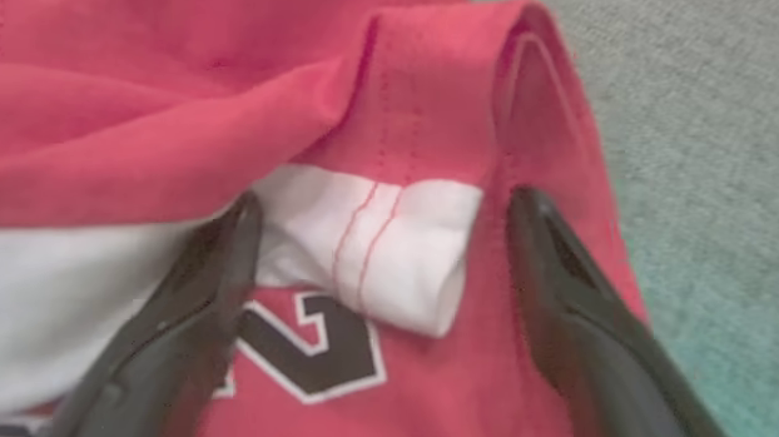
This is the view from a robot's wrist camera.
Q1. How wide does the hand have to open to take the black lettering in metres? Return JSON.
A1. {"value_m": 0.017}

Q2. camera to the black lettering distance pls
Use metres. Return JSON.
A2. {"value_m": 0.088}

